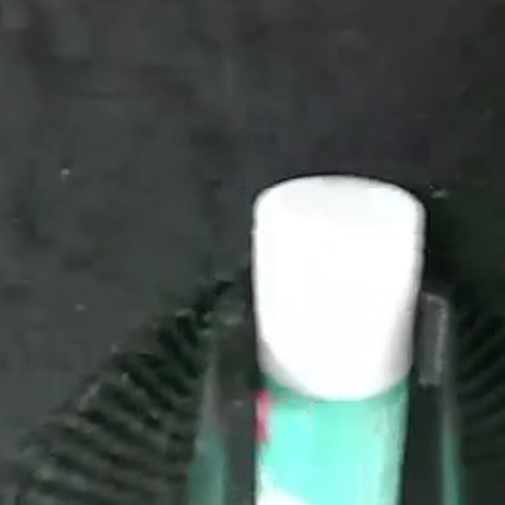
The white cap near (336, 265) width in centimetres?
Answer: roughly 2.2 centimeters
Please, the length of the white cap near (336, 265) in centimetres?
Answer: roughly 3.0 centimeters
